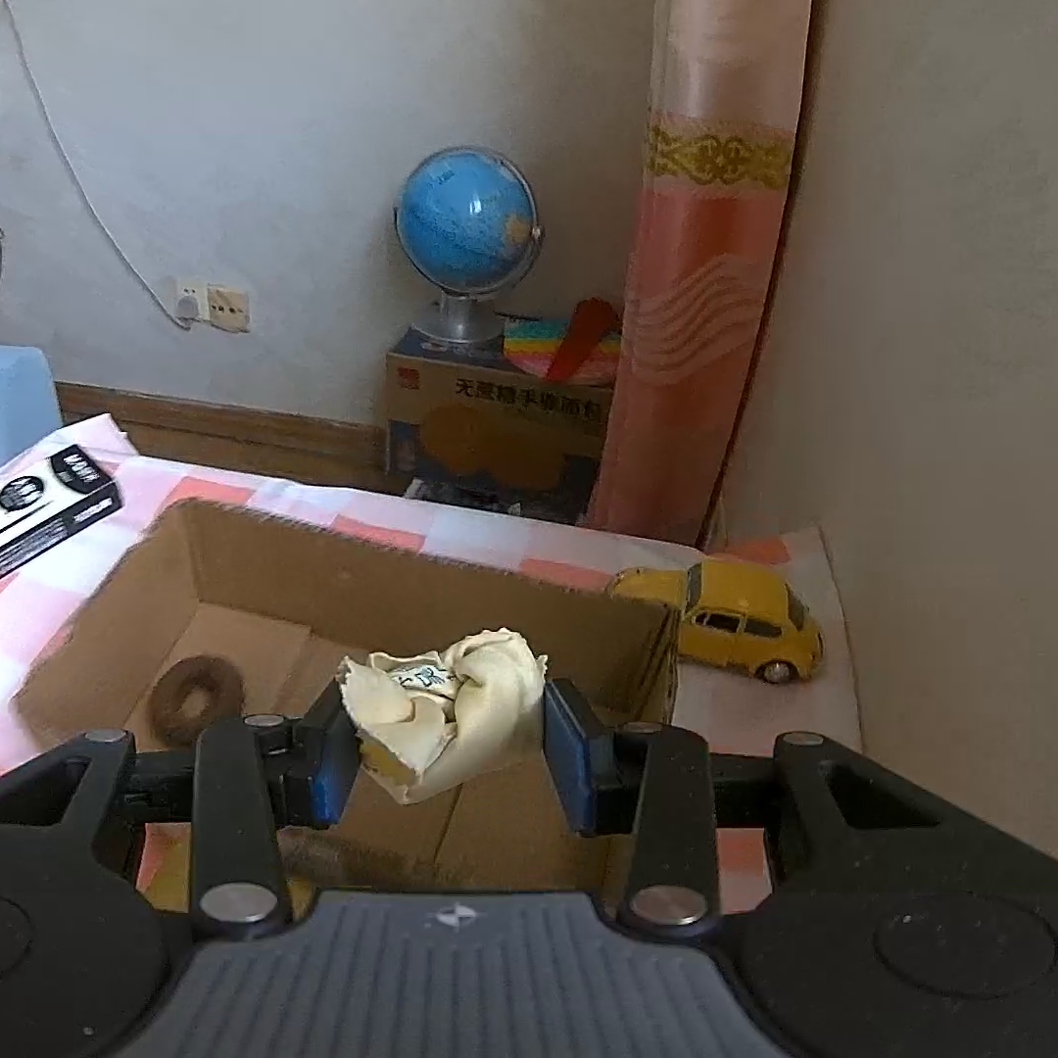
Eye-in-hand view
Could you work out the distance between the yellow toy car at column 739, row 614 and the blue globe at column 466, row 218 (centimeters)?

74.6

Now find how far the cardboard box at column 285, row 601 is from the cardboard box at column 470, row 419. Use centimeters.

72.8

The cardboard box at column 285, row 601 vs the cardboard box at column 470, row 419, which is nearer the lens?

cardboard box at column 285, row 601

